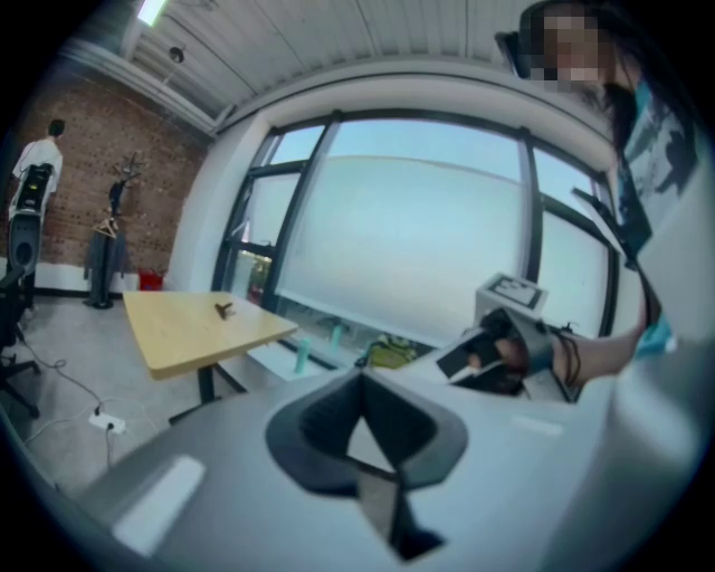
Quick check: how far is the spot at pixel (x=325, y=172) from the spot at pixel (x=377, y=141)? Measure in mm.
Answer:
537 millimeters
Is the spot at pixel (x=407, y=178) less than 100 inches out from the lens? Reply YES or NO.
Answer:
YES
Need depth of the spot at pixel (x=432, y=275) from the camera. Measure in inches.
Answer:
40.6 inches
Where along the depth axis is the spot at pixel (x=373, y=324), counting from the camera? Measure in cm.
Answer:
111.9 centimeters
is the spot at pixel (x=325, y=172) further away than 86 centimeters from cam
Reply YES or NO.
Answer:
YES
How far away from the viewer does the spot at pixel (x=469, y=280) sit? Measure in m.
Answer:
0.962 meters
